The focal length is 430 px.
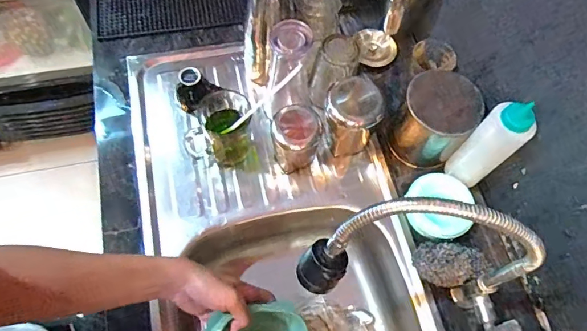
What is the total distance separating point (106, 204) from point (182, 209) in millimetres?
111

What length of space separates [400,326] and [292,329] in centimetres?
23.7

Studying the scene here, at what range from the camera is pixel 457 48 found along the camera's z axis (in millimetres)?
722

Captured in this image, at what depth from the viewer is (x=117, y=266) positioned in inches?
18.84

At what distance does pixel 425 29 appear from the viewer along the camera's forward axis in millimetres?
785

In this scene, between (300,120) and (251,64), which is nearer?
(300,120)

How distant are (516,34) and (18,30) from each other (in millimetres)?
1339

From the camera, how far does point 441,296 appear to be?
0.65 meters

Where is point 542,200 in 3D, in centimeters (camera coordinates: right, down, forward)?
(33.8, 4.7, 58.5)

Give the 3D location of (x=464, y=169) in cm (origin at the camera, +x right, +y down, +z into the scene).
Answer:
(26.9, 0.6, 67.9)

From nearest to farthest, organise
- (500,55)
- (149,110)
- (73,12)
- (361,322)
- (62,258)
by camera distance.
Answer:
(62,258), (500,55), (361,322), (149,110), (73,12)

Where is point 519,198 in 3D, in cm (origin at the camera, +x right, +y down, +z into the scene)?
(32.7, 4.7, 62.6)

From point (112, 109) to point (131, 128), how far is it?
53 mm

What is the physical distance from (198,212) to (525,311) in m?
0.51

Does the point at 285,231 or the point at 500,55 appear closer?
the point at 500,55

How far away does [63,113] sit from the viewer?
1.44 m

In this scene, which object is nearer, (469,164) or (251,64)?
(469,164)

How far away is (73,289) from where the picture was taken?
457 millimetres

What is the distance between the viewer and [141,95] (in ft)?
2.56

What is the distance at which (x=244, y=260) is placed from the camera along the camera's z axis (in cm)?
73.5

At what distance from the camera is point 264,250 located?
0.74 m

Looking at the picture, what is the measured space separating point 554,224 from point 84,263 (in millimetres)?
579

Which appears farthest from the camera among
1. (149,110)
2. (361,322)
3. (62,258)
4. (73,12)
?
(73,12)
